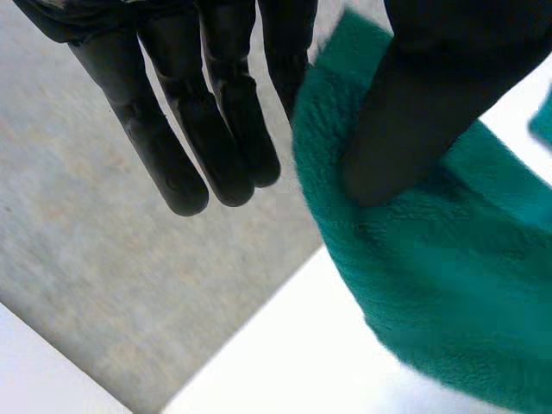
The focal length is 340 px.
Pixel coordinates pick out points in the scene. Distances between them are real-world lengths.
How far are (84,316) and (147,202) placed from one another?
0.803 ft

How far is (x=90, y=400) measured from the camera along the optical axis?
58.5 centimetres

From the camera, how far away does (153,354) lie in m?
0.661

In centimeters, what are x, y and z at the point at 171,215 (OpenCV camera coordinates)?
(-20.5, 1.0, 65.8)

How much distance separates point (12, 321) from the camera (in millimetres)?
593

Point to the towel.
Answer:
(431, 285)

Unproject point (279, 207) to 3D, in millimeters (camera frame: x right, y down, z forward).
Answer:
(6, -5, 699)

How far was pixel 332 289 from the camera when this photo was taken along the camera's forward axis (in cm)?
56.5

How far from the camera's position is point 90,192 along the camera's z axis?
0.628m

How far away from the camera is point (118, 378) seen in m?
0.650

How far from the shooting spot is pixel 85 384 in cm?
60.9

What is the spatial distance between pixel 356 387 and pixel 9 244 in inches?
24.84

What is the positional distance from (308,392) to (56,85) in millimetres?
664

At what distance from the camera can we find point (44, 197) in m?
0.614

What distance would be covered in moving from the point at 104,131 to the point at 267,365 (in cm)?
50.7
